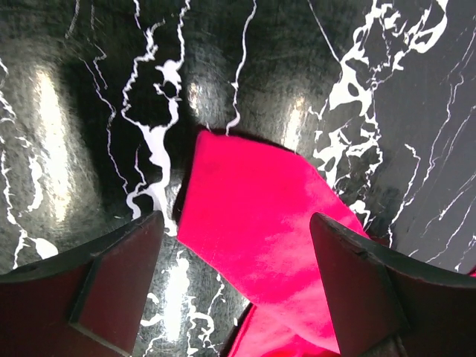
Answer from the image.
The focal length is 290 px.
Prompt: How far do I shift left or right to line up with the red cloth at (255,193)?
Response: right 1.0 centimeters

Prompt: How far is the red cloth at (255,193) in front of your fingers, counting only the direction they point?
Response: 1.1 centimeters

